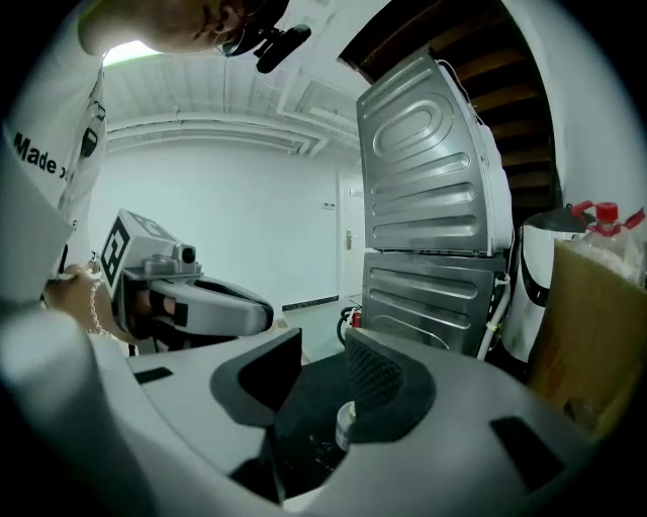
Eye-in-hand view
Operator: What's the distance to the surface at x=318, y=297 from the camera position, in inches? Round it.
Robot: Roughly 92 inches
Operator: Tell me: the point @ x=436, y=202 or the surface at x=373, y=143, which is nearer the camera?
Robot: The point @ x=436, y=202
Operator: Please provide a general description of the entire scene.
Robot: The photo shows an indoor room with white walls and exposed white pipes along the ceiling, seen through a wide-angle lens. A person in a white top leans in from the left with a hand in a grey handheld device, while two grey gripper jaws occupy the foreground. On the right stand stacked metal panels with embossed shapes, a cardboard-coloured object and a clear item with a red cap.
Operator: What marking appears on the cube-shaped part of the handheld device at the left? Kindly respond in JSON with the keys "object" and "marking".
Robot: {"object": "cube-shaped part of the handheld device", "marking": "black and white square marker pattern"}
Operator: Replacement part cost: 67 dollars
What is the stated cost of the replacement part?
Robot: The stated cost of the replacement part is 67 dollars.
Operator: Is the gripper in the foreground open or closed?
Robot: The gripper is open.
